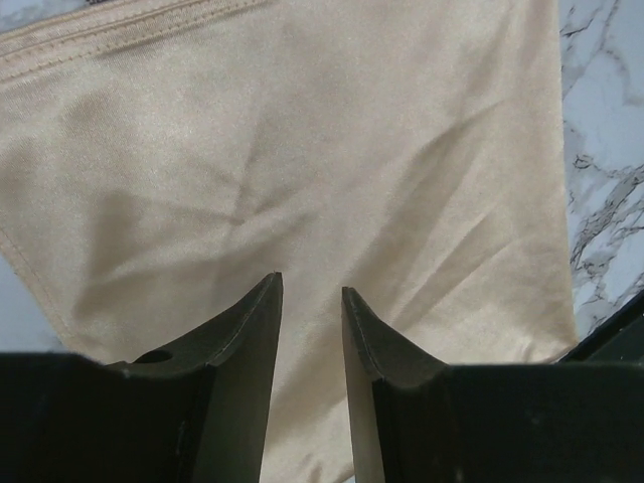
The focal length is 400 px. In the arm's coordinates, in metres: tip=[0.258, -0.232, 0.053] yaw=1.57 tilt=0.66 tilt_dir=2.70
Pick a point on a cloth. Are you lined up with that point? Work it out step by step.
Cloth: at (197, 146)
Spot straight below the gripper: (285, 265)
Gap right in the picture ≈ -0.035 m
Gap up in the picture ≈ 0.054 m
Picture right, in the arm's axes = (cos(yaw), sin(yaw)) = (cos(1.57), sin(1.57)) = (0.001, 1.000)
Picture up, in the arm's axes = (-sin(yaw), cos(yaw)) = (-1.000, 0.001)
Move = gap right × picture right + gap up × picture up = -0.035 × (0.001, 1.000) + 0.054 × (-1.000, 0.001) = (-0.054, -0.035) m
New position = tip + move = (0.258, -0.232) + (-0.054, -0.035) = (0.204, -0.267) m
Length of the move = √((-0.054)² + (-0.035)²) = 0.064 m
Lined up (within 0.02 m)? 0.064 ≥ 0.02, so no
